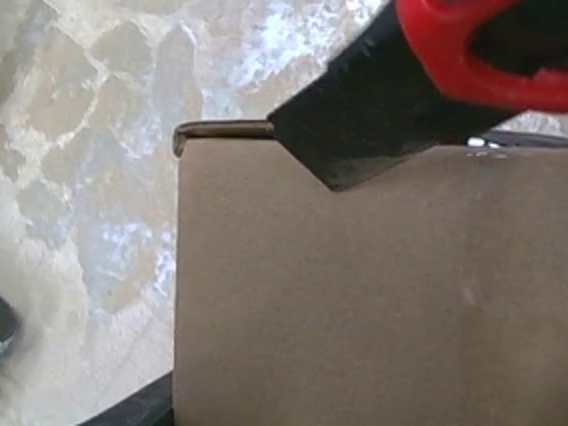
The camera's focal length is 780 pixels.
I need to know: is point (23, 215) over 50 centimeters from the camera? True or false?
false
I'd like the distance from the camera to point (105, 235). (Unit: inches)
Relative to the camera, point (105, 235) sits at a depth of 9.3 inches.
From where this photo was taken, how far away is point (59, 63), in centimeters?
The estimated depth of point (59, 63) from the camera is 24.0 centimeters.
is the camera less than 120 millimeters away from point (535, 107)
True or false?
true
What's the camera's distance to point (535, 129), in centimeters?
Along the camera's viewing axis, point (535, 129) is 20.0 centimeters out.
